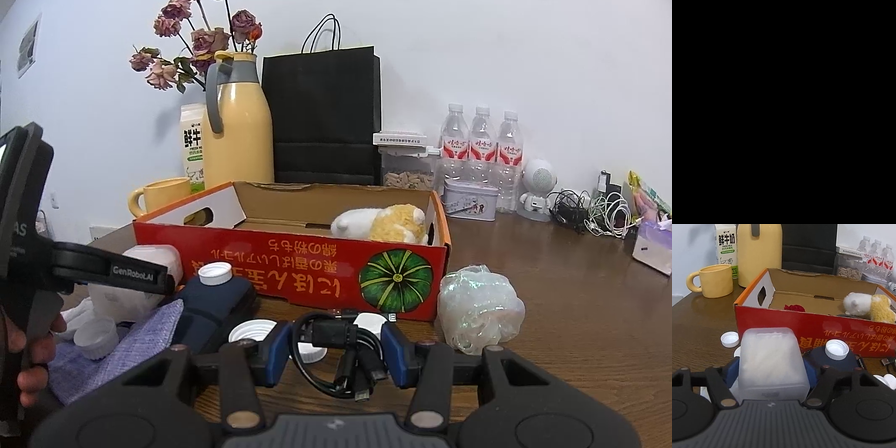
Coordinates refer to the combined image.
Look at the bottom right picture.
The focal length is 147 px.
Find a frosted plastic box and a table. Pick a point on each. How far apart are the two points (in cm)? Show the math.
Frosted plastic box: at (772, 361), depth ≈ 12.5 cm
Table: at (674, 329), depth ≈ 25.1 cm
Gap across the image ≈ 19.8 cm
Depth gap = 25.1 - 12.5 = 12.6 cm
Distance = sqrt(gap across the image^2 + depth gap^2) = sqrt(19.8^2 + 12.6^2) = 23.5 cm
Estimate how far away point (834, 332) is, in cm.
17.6
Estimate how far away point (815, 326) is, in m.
0.175
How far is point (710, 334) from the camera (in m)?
0.241
